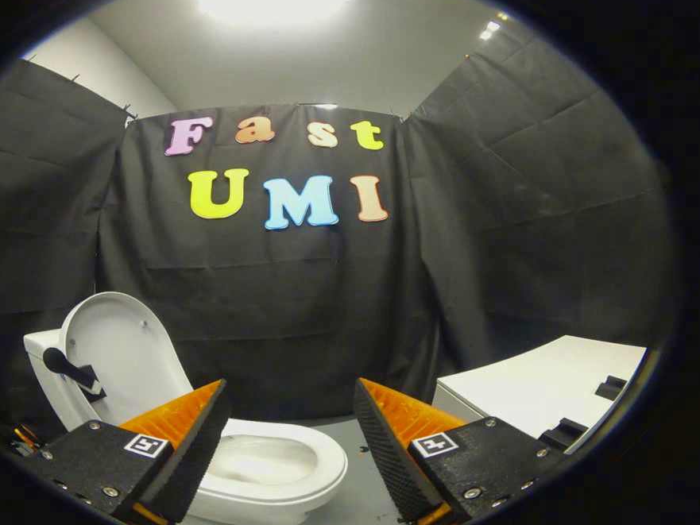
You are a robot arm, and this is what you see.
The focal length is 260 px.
Operator: Which is closer to the camera if you compare point (284, 136) and point (191, 287)?
Robot: point (191, 287)
Operator: If you stretched a string from point (284, 136) straight to point (395, 340), how long would it be? Report lengths in m. Just the number.
Robot: 1.51
Operator: If you measured straight from point (191, 287) to point (370, 372) with a ruler, what would you get? Report lengths in m. Just the number.
Robot: 1.02
Operator: Kindly provide the distance between point (414, 340) and point (294, 300). Report lengths in m. Just the number.
Robot: 0.64
Operator: the depth at point (395, 340)? Report lengths in m. Just the number.
Robot: 1.29
Operator: Range to point (294, 300)? Report lengths in m. Just the number.
Robot: 1.19
Operator: Quick one: depth of point (370, 372)? Report lengths in m. Just the number.
Robot: 1.22
